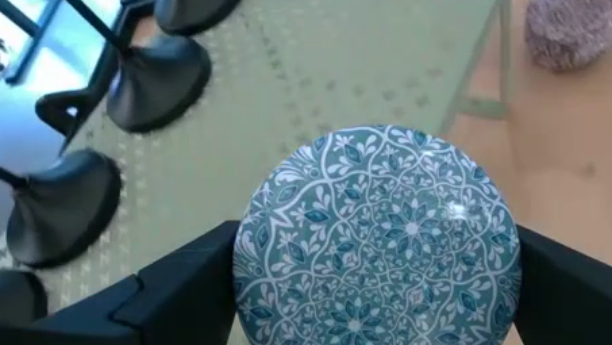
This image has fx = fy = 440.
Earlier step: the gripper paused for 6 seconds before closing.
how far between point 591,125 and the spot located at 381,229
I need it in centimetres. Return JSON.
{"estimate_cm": 27.9}
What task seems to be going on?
Moving a round patterned object
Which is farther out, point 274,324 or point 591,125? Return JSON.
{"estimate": "point 591,125"}
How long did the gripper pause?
6 seconds
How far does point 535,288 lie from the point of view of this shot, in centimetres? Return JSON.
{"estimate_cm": 8.5}
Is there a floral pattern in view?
Yes, there is.
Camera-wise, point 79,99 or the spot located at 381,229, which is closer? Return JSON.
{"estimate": "spot located at 381,229"}
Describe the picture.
A round teal object with a white floral pattern is held between black gripper fingers above a pale green perforated surface, with several dark conical bases at the left and a fuzzy purplish-grey object at the top right.
